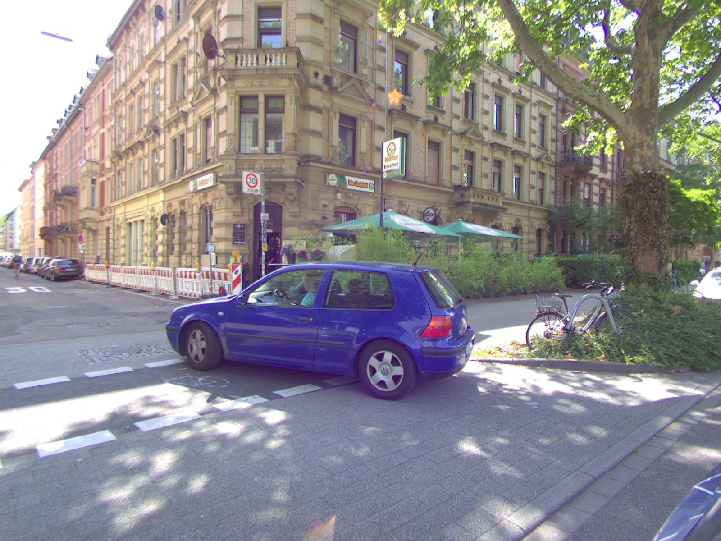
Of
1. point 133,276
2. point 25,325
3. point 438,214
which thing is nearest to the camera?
point 25,325

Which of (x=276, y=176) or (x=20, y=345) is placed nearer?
(x=20, y=345)

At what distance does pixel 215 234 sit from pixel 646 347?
15.9 m

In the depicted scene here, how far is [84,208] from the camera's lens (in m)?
34.9

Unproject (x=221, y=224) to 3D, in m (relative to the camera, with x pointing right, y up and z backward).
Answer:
(-5.62, 1.80, -17.95)

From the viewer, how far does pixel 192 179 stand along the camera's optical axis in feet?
66.3

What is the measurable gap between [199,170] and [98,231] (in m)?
21.6

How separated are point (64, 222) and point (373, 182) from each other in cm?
4422

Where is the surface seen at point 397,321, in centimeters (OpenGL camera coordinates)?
(39, -51, -472)

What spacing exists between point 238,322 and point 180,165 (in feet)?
64.0

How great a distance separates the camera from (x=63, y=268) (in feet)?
95.6

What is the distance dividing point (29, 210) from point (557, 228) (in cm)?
8557

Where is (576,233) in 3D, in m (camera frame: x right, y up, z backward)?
(16.16, 2.68, -33.93)

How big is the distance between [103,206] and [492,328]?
1320 inches

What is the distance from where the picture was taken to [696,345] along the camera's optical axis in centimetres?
677

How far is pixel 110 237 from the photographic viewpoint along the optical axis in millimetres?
32123

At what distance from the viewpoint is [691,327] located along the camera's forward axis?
6.99 metres

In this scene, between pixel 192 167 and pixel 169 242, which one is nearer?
pixel 192 167

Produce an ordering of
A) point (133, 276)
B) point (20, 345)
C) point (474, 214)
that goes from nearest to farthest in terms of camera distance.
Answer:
point (20, 345) < point (133, 276) < point (474, 214)

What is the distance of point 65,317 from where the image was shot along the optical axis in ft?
36.2

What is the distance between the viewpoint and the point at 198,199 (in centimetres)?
1980

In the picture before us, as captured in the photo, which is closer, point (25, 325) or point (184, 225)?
point (25, 325)

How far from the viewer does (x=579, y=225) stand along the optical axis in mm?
33785
